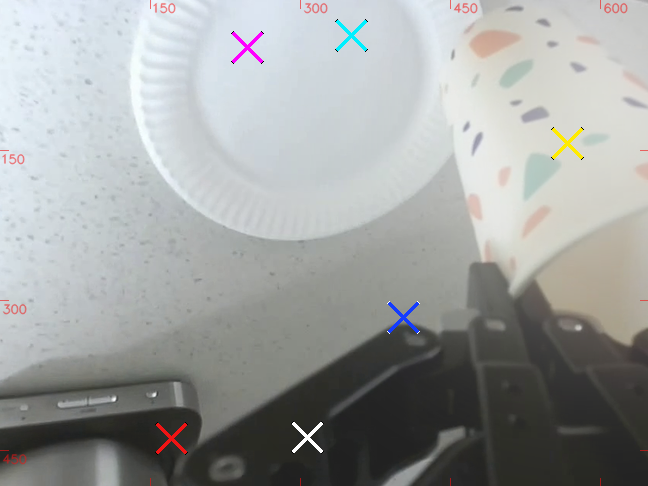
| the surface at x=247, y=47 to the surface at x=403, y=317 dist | 31.2 cm |
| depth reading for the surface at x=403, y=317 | 55.4 cm |
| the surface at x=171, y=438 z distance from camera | 48.9 cm |
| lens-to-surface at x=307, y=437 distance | 9.2 cm |
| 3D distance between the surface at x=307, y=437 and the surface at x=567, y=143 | 10.5 cm |
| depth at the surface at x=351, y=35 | 35.1 cm |
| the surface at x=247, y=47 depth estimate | 33.8 cm |
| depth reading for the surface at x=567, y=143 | 14.6 cm |
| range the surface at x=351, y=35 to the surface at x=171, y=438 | 35.2 cm |
